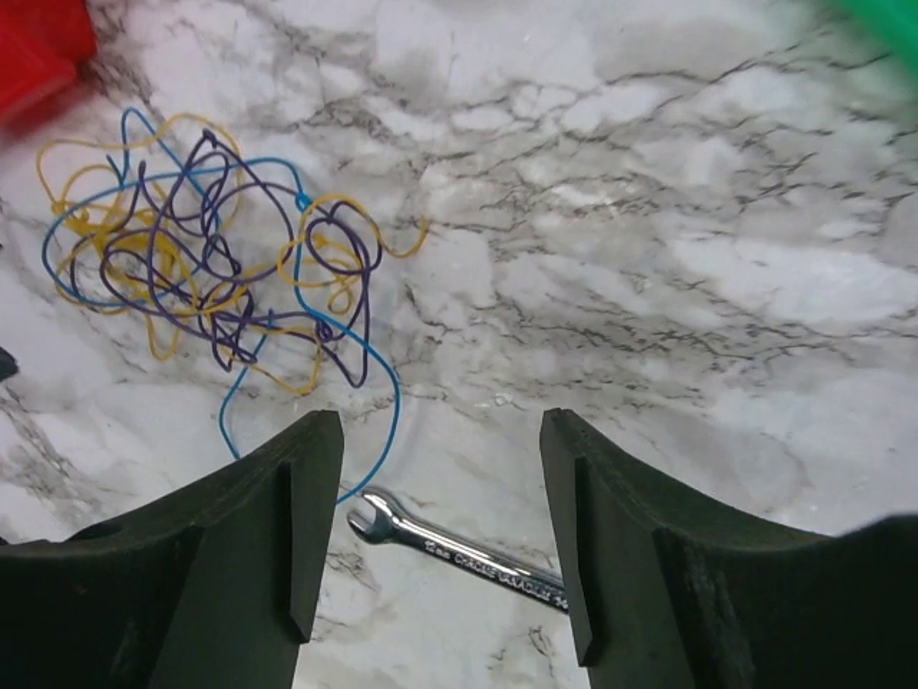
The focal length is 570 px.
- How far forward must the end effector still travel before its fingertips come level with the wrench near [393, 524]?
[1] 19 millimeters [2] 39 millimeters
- 1
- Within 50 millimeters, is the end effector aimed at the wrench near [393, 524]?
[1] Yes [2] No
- 2
